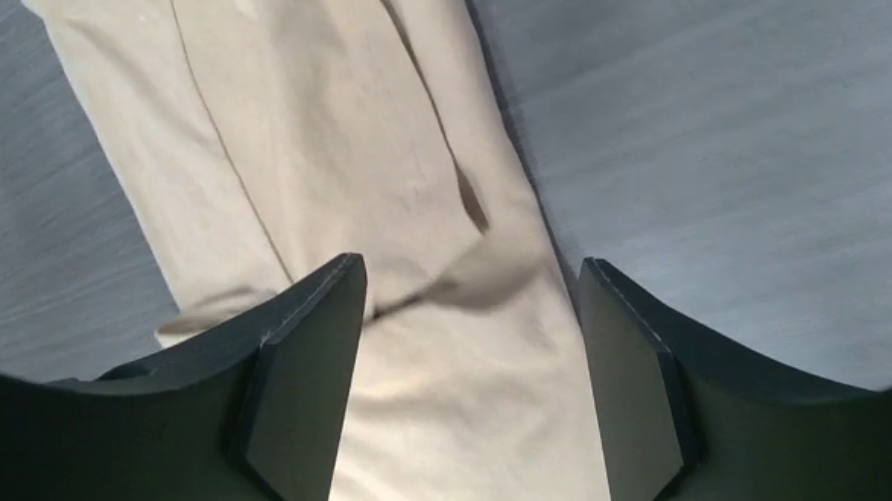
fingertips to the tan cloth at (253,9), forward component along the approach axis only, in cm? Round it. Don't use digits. sixteen centimetres
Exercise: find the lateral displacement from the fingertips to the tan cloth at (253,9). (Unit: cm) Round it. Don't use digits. ten centimetres to the left
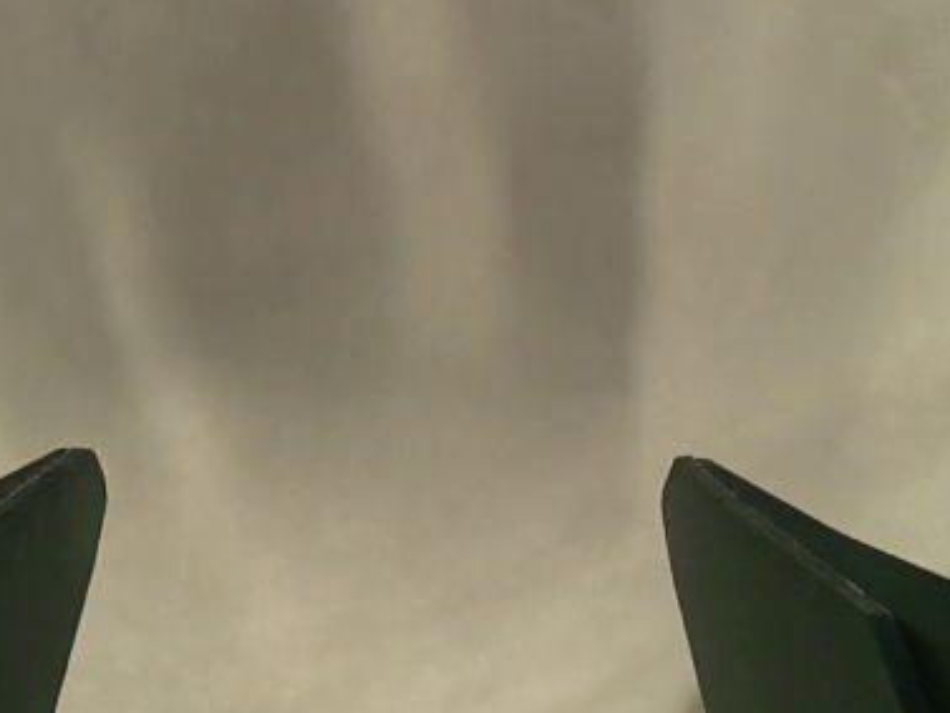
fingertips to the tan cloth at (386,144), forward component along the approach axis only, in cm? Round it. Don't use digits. six centimetres
